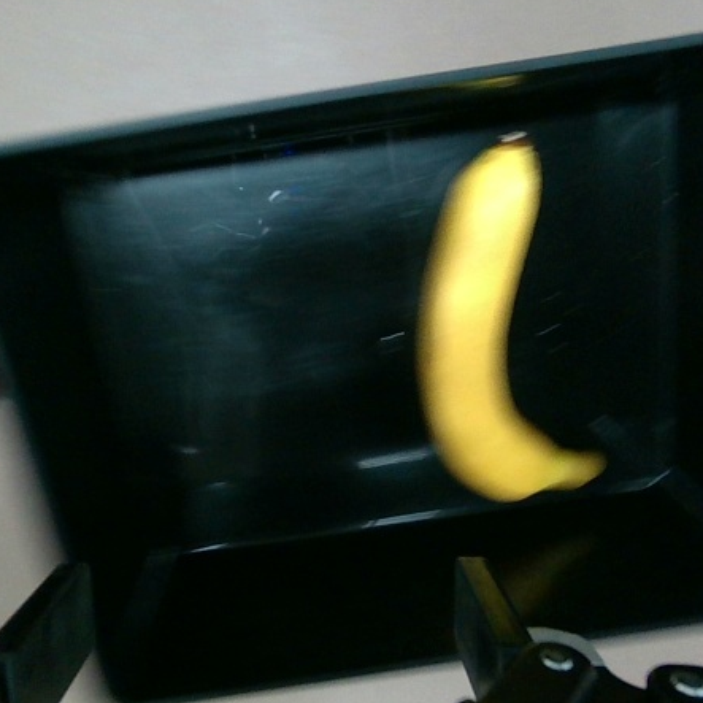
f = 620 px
Which way do you shift the gripper sideways to widen the gap between it and the banana near (480, 343)? Return JSON.
Answer:
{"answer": "left"}
How should the gripper move sideways to line up with the box near (43, 365): to the left or to the right? Return JSON.
Answer:
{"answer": "left"}
If we drive the gripper forward 300 mm, do the fingertips stop short of the point where they'd be even with the banana near (480, 343)? Return JSON.
Answer:
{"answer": false}
